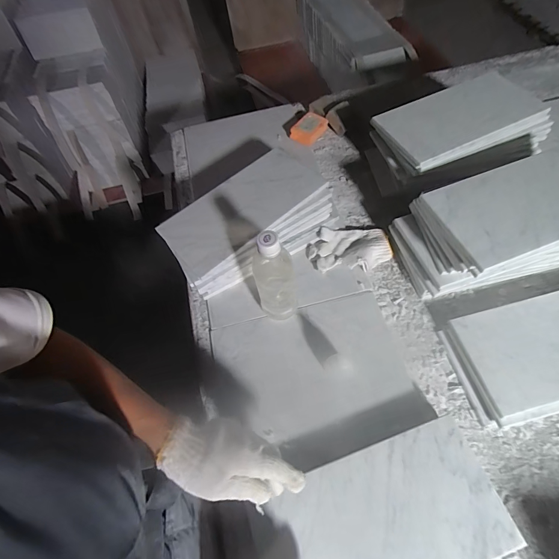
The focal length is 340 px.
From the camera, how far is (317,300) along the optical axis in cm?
62.7

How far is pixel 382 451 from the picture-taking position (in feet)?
1.533

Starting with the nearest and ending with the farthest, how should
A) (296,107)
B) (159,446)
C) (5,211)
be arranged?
(159,446), (296,107), (5,211)

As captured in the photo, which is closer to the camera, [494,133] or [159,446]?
[159,446]

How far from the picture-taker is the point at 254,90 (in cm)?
200.0

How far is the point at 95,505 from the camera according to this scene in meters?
0.235

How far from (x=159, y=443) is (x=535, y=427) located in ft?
1.710

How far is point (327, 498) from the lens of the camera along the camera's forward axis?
449 mm

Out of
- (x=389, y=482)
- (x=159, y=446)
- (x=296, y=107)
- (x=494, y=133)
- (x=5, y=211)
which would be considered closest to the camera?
(x=159, y=446)

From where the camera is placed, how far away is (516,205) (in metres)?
0.508

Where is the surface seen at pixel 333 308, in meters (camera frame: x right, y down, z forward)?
(0.098, 0.050, 0.612)

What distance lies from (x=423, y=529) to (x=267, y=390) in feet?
0.871

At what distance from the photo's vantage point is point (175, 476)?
0.368 meters

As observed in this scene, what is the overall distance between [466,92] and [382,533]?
0.763 m

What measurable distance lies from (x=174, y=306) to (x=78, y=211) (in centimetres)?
71.3

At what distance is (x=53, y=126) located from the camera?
1.507 m

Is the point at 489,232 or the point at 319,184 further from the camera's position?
the point at 319,184

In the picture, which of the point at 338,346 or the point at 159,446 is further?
the point at 338,346

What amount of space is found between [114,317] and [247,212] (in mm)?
1672

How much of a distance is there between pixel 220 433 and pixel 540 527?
44.6 cm

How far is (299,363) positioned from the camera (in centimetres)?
57.7

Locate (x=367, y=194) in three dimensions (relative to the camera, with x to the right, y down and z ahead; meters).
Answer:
(0.204, -0.198, 0.771)

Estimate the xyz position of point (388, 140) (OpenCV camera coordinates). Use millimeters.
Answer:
(218, -279, 660)
